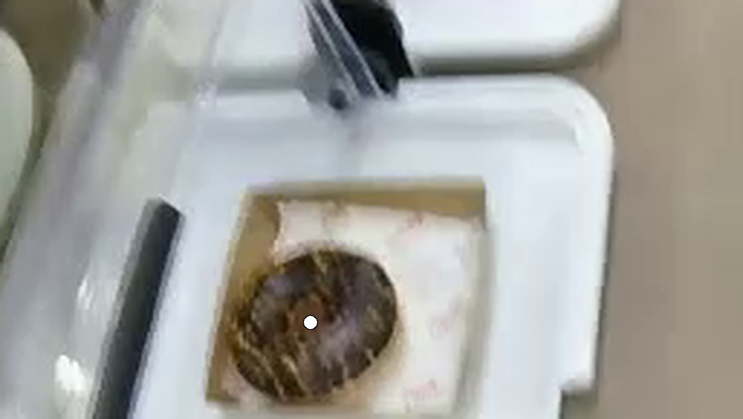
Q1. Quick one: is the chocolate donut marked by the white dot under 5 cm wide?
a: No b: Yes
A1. a

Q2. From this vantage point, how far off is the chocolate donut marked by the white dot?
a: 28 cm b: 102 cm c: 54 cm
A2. c

